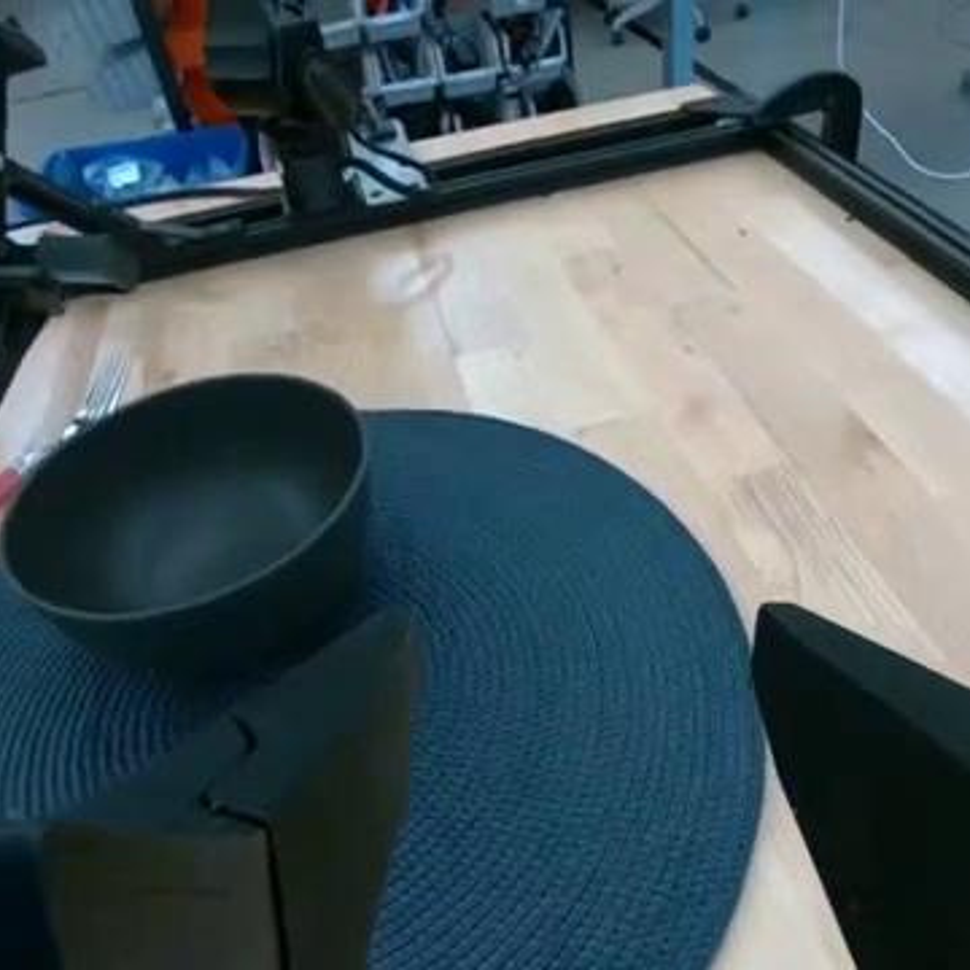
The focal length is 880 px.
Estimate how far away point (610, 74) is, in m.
3.331
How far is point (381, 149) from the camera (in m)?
0.736
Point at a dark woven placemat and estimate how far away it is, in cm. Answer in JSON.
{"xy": [588, 750], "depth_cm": 31.7}
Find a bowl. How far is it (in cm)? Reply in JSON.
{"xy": [181, 537], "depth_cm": 40.3}
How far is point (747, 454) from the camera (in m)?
0.436
